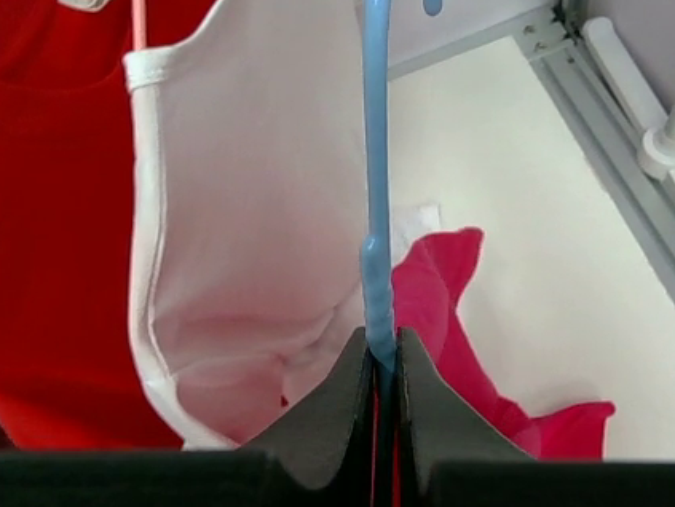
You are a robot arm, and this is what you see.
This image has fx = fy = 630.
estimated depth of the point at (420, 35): 711 millimeters
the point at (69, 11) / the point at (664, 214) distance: 533 millimeters
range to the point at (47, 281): 292 millimeters
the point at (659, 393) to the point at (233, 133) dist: 423 millimeters
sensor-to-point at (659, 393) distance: 509 millimeters
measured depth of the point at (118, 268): 329 millimeters
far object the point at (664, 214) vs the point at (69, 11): the point at (664, 214)
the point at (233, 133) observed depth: 307 millimeters
